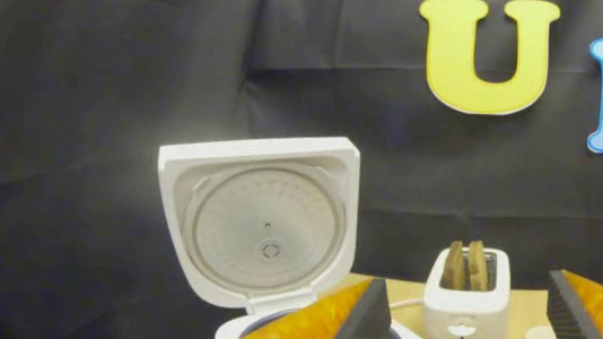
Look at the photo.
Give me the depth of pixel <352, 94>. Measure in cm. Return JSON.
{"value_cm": 92.3}
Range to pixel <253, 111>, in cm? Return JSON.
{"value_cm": 108.8}
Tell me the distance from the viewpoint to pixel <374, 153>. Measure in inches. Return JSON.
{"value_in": 36.1}
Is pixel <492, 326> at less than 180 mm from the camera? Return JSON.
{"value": false}
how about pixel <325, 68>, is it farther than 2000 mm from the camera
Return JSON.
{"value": false}
